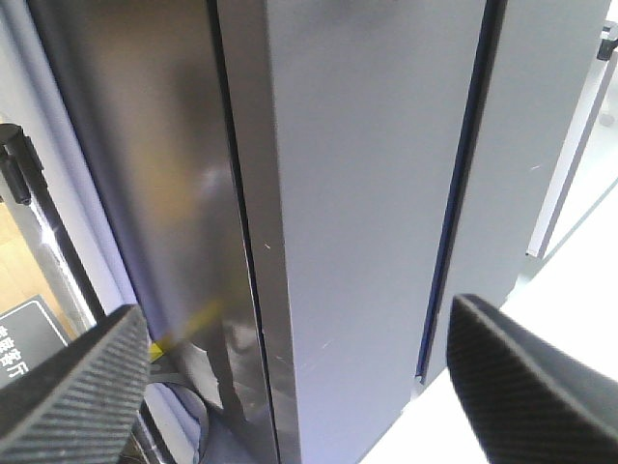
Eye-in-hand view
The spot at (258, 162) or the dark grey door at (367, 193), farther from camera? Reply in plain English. the dark grey door at (367, 193)
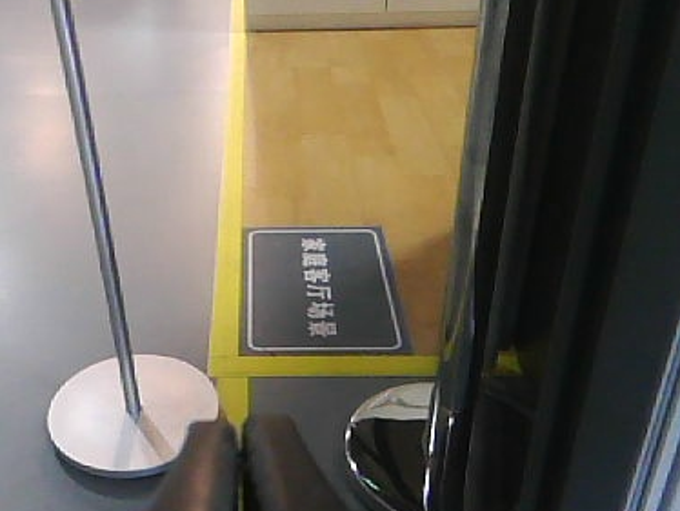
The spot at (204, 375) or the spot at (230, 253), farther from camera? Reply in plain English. the spot at (230, 253)
